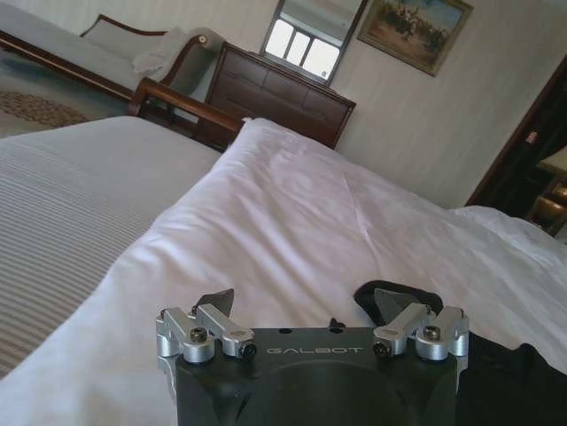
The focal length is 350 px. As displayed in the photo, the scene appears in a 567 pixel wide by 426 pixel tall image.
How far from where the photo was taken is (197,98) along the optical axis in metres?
3.184

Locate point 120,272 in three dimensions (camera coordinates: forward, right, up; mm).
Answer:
(320, -151, -49)

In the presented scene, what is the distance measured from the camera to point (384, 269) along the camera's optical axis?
0.515 m

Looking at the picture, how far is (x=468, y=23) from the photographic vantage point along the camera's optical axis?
303.6 cm

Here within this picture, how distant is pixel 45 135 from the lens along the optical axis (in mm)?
888

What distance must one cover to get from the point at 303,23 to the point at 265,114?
914mm

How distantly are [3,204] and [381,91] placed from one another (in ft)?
10.565

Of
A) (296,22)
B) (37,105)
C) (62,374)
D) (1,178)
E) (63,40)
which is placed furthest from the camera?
(296,22)

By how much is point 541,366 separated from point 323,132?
2621 mm

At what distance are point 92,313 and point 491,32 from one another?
3815mm

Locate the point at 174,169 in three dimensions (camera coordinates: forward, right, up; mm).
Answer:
(1059, -335, 149)

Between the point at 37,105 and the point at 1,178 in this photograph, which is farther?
the point at 37,105

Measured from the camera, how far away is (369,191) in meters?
1.051

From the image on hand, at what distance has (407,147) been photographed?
3.427m

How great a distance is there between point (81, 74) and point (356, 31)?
2282 millimetres

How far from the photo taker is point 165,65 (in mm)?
2564

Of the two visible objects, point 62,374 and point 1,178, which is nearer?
point 62,374

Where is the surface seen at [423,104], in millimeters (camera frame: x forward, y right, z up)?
(3280, 1296, 1072)

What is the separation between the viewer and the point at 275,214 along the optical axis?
22.30 inches

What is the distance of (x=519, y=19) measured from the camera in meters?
3.015

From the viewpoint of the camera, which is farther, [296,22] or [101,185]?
[296,22]

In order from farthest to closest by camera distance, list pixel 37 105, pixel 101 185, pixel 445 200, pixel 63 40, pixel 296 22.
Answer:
pixel 445 200 → pixel 296 22 → pixel 63 40 → pixel 37 105 → pixel 101 185

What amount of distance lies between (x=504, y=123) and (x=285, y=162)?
10.672ft
